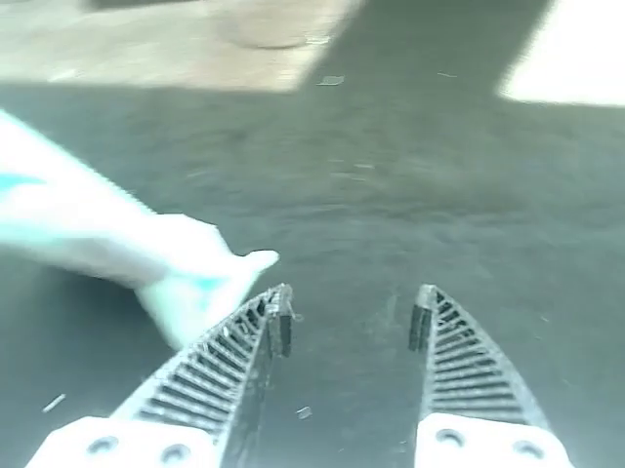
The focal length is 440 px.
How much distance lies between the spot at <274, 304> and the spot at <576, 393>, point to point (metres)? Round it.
0.21 m

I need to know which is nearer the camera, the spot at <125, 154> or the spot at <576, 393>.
The spot at <576, 393>

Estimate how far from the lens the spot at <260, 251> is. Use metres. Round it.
0.29 m

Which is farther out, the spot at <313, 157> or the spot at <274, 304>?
The spot at <313, 157>

